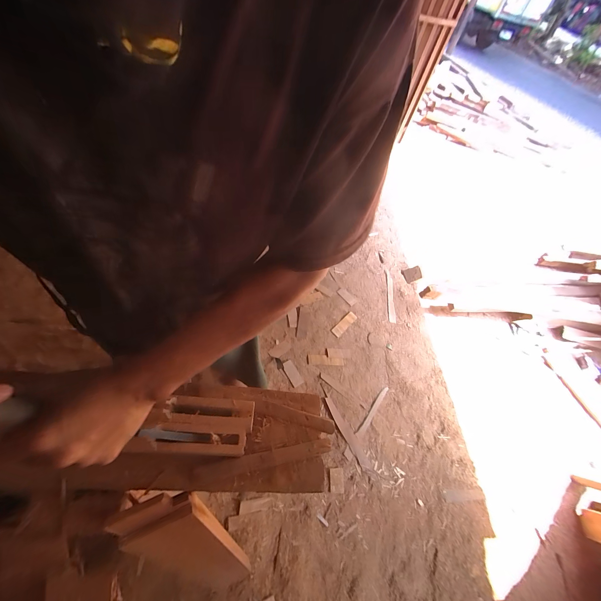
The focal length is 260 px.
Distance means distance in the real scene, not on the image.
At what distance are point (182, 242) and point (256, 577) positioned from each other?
1030 millimetres

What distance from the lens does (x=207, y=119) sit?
147 millimetres

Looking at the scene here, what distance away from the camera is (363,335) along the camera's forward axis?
1472mm

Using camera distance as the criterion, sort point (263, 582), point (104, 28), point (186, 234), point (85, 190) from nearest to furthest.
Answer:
point (104, 28) < point (85, 190) < point (186, 234) < point (263, 582)

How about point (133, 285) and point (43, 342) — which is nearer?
point (133, 285)

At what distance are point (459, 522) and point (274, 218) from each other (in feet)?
4.32

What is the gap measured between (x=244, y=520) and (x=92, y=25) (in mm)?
1088

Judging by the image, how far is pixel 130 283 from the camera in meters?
0.24

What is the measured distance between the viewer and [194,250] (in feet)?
0.74

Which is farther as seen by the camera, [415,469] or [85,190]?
[415,469]

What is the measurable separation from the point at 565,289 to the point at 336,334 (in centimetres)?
135.9

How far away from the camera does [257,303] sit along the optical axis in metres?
0.30

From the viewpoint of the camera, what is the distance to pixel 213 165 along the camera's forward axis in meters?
0.17

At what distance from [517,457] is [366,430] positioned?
93.3 centimetres

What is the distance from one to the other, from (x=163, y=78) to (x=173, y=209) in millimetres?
84

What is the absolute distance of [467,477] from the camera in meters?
1.05

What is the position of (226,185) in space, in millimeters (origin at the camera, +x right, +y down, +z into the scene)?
(-54, -83, 188)

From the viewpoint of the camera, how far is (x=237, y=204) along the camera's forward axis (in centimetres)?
20.5

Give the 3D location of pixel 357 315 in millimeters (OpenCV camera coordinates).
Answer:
(333, 88, 1529)

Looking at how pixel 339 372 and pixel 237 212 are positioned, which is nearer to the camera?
pixel 237 212

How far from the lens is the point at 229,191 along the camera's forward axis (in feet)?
0.63

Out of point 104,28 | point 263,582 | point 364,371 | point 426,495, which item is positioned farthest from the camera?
point 364,371

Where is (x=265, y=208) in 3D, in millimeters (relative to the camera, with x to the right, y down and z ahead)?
(-30, -77, 217)
